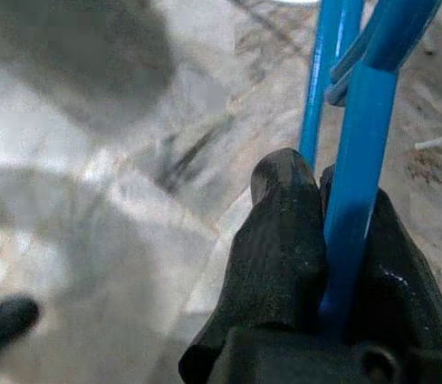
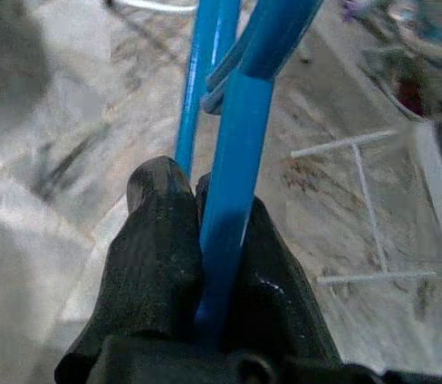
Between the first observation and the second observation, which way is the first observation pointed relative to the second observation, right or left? left
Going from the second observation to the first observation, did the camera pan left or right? left
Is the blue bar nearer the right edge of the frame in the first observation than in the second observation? yes
